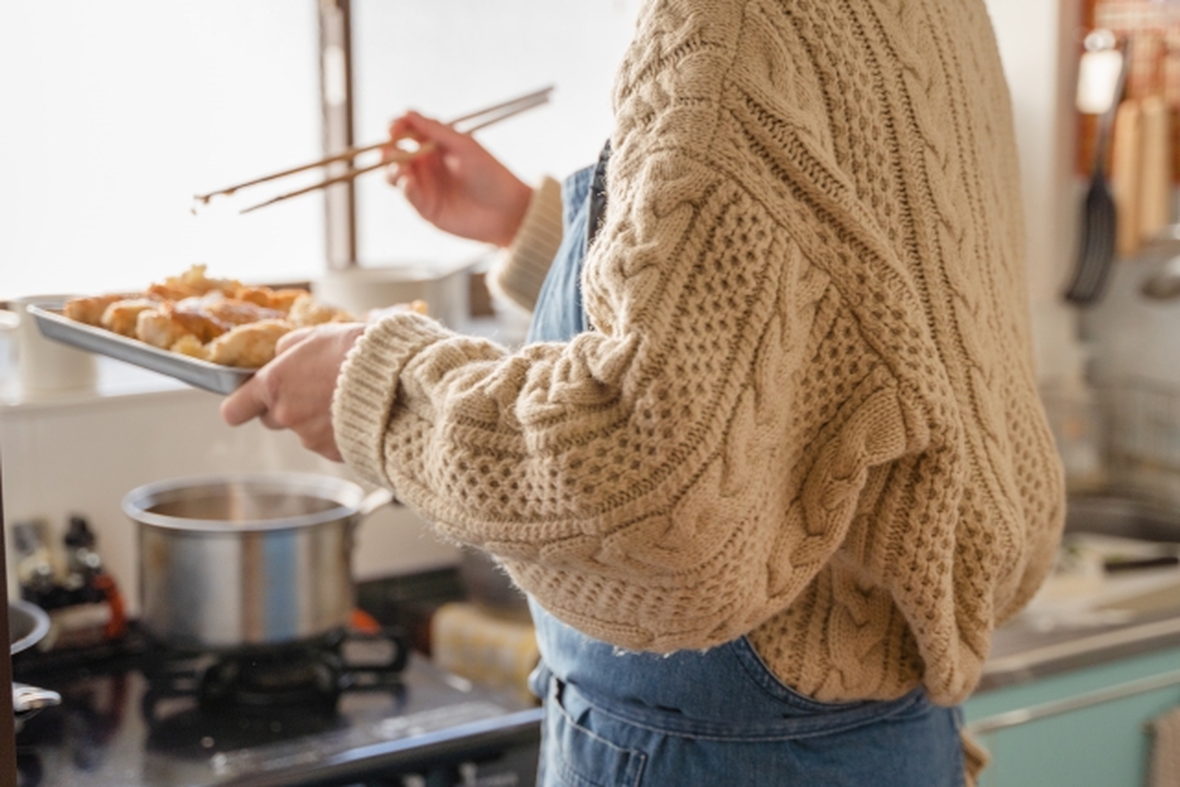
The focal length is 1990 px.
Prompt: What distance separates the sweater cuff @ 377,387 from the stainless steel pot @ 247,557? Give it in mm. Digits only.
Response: 507

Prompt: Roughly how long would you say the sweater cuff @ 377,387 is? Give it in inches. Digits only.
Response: 4

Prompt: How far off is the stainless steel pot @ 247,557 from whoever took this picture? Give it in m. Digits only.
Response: 1.58

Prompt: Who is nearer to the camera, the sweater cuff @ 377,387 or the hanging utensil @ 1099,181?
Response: sweater cuff

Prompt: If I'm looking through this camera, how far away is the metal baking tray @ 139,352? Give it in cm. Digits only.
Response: 124

